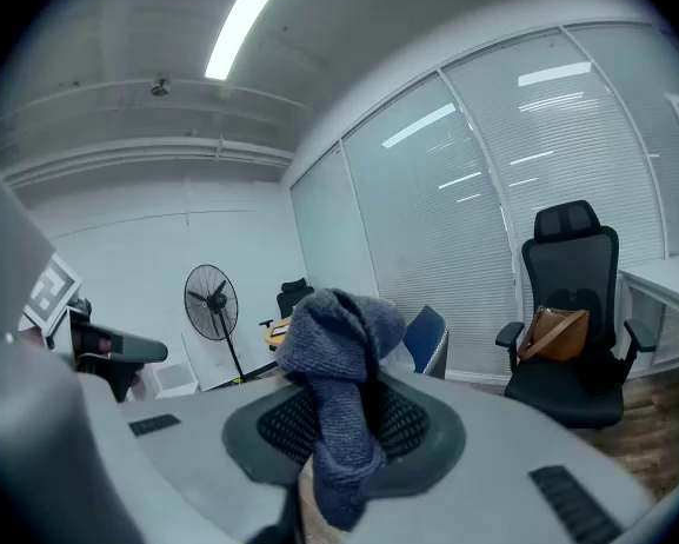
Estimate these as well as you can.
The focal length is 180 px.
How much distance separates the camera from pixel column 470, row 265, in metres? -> About 0.975 m
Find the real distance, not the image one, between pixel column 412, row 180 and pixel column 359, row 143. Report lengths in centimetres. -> About 68.0 cm
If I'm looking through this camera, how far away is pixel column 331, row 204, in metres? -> About 1.823 m
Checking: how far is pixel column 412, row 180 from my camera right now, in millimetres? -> About 1149 mm
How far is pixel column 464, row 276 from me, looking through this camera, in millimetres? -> About 1011 mm
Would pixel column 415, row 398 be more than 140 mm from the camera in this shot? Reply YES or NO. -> NO
